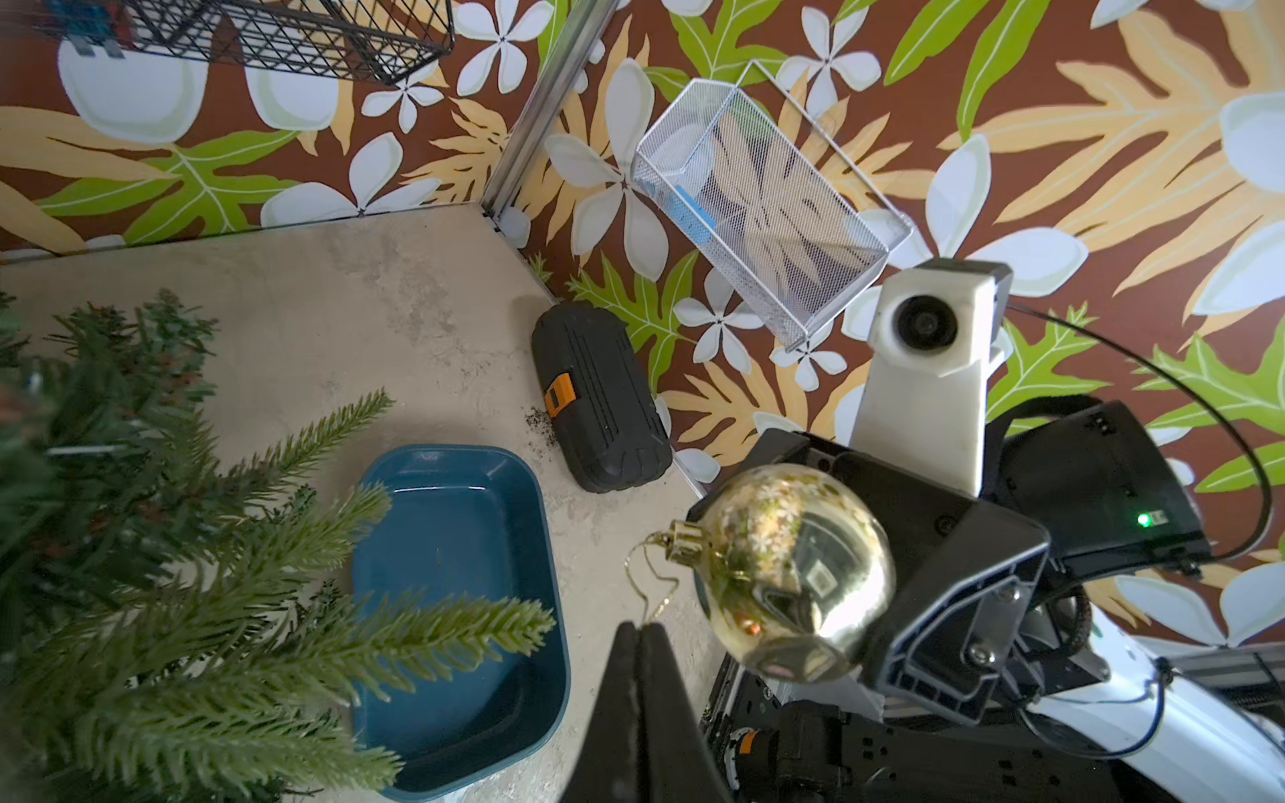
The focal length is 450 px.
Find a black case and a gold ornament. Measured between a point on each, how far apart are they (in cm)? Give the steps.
Black case: pixel (609, 427), depth ≈ 56.3 cm
Gold ornament: pixel (787, 553), depth ≈ 11.5 cm
Gap across the image ≈ 7.6 cm
Depth gap = 56.3 - 11.5 = 44.8 cm
Distance = √(gap across the image² + depth gap²) = √(7.6² + 44.8²) = 45.4 cm
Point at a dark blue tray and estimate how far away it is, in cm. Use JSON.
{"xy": [462, 537], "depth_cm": 45.1}
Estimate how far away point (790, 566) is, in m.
0.114
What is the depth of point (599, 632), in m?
0.501
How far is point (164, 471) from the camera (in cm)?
12.0
